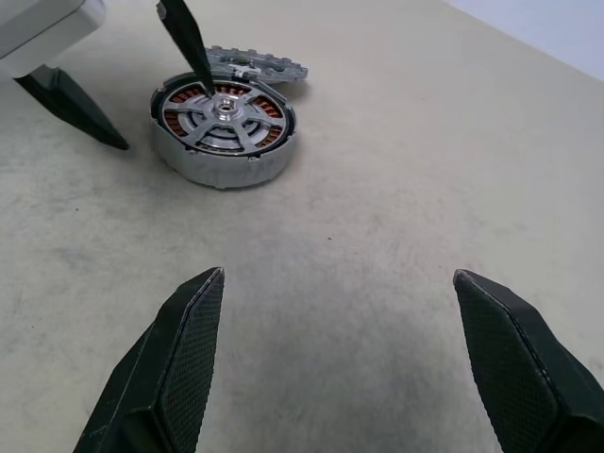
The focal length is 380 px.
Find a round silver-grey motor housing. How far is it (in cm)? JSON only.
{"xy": [225, 141], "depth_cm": 21.7}
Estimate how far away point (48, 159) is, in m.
0.209
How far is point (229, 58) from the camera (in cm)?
27.9
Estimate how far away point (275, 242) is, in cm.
20.1
